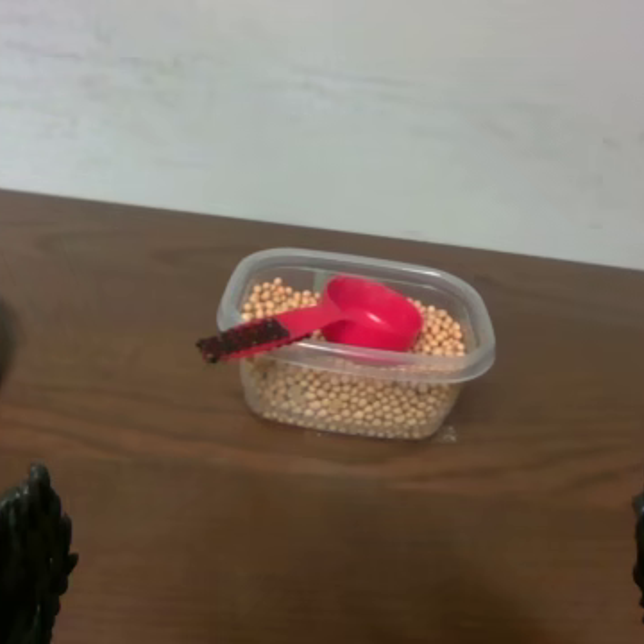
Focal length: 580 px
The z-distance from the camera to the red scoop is 35.1 cm.
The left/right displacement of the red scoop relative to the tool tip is 1.5 cm to the right.
